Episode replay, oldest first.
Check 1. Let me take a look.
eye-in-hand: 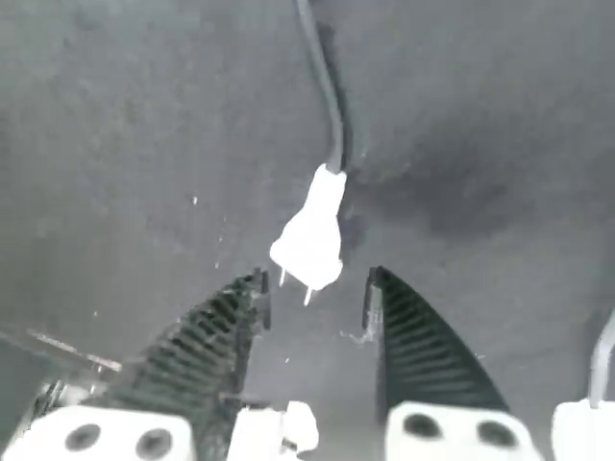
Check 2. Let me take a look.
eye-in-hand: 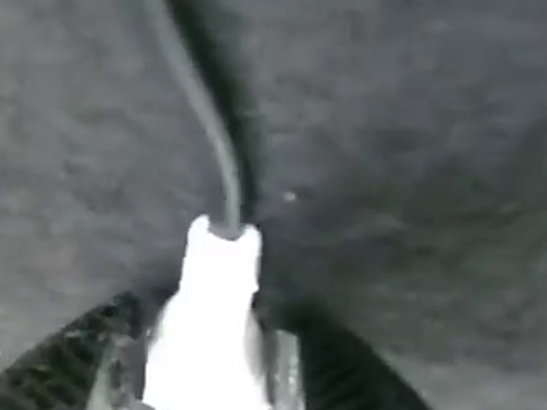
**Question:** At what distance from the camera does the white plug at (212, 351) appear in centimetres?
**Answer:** 11 cm.

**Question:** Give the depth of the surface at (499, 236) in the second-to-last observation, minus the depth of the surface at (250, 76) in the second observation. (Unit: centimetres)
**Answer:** 7 cm.

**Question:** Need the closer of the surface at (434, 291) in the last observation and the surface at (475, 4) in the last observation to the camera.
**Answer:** The surface at (475, 4) in the last observation.

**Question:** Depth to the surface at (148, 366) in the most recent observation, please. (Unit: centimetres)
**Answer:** 12 cm.

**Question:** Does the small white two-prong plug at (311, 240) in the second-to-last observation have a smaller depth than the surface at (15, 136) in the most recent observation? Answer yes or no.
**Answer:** No.

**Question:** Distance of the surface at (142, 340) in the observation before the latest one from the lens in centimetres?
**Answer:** 23 cm.

